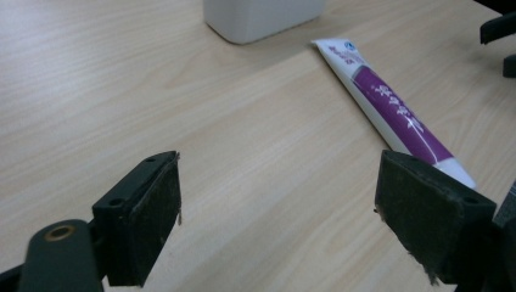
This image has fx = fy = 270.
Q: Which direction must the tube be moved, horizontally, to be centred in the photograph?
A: left
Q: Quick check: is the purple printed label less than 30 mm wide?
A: yes
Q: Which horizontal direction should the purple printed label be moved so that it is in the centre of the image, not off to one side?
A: left
